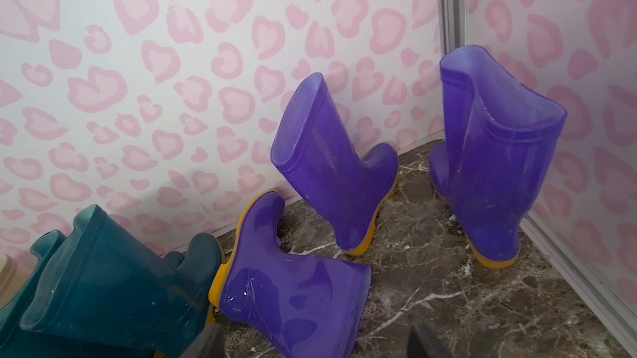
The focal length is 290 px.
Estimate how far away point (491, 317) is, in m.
0.397
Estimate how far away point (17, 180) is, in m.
0.564
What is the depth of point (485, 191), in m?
0.330
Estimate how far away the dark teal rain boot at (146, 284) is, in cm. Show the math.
Physical span: about 24.6 cm
Endpoints: (47, 265), (207, 296)
Span in pixels = sqrt((207 - 47)^2 + (296 - 265)^2) = 163 px
Distance from the camera = focal length * physical span / span in pixels = 290 * 24.6 / 163 = 43.8 cm
